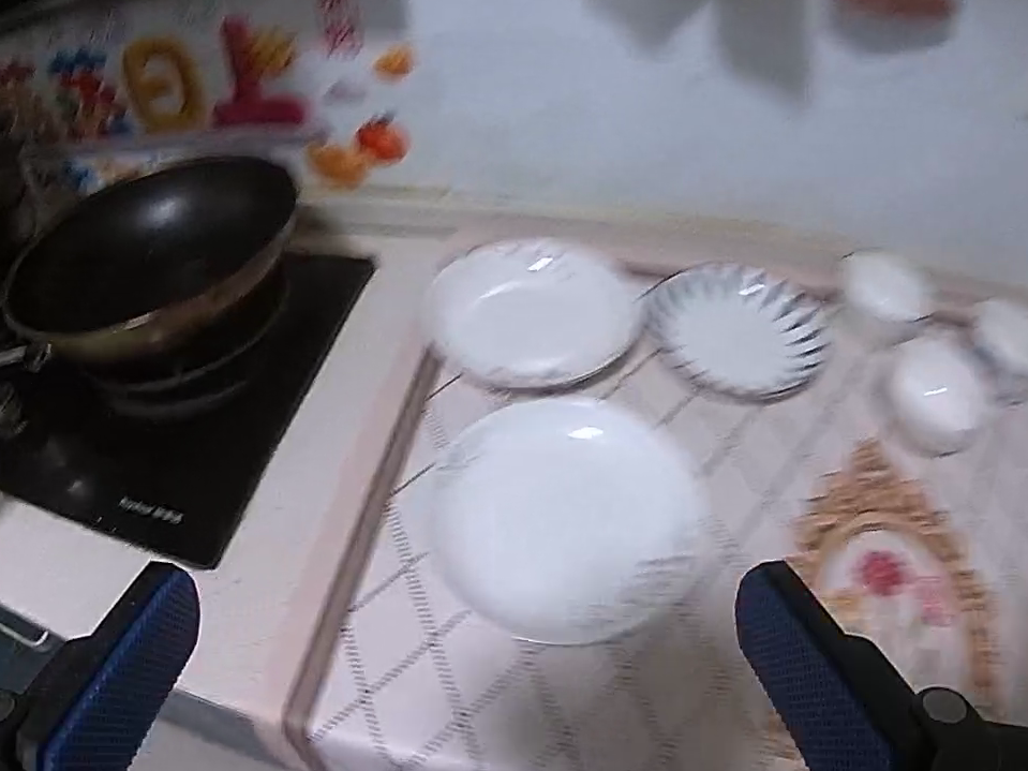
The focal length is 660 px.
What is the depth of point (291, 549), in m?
0.470
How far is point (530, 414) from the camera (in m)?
0.546
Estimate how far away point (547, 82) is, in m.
0.588
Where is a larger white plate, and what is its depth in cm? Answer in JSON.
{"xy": [569, 514], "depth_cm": 48.0}
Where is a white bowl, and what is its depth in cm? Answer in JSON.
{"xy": [939, 393], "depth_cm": 51.2}
